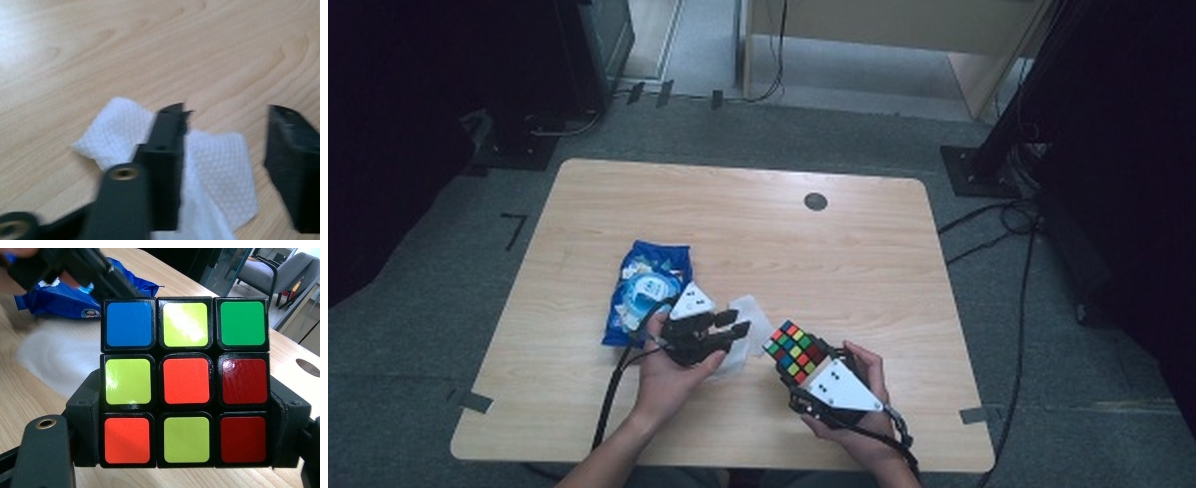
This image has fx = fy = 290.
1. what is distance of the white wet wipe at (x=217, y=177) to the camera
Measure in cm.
~17.8 centimeters.
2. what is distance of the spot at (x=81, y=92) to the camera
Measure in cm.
~20.7 centimeters.
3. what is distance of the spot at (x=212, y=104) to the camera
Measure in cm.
~21.8 centimeters.
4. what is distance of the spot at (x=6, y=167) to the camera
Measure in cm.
~16.7 centimeters.
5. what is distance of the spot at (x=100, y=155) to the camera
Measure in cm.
~17.3 centimeters.
